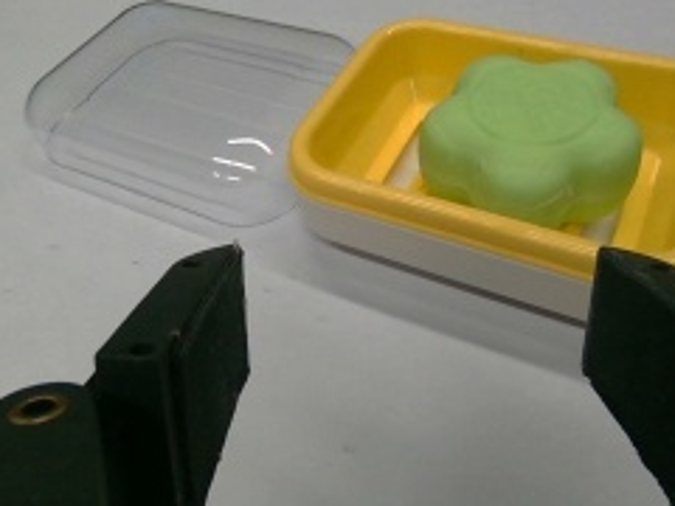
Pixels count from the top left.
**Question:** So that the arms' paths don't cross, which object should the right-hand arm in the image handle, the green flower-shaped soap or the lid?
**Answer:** The green flower-shaped soap.

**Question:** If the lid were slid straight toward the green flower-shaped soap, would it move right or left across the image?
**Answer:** Right.

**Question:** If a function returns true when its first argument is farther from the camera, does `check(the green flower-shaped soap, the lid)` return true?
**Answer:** No.

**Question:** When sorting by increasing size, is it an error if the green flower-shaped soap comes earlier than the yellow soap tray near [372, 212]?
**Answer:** No.

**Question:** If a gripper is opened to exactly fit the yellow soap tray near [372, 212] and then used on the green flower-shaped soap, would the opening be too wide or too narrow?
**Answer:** Too wide.

